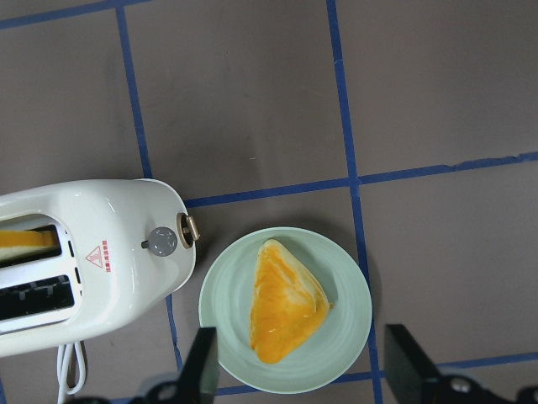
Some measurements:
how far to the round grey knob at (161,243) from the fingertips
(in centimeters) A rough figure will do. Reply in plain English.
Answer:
The straight-line distance between the gripper tips and the round grey knob at (161,243) is 19 centimeters.
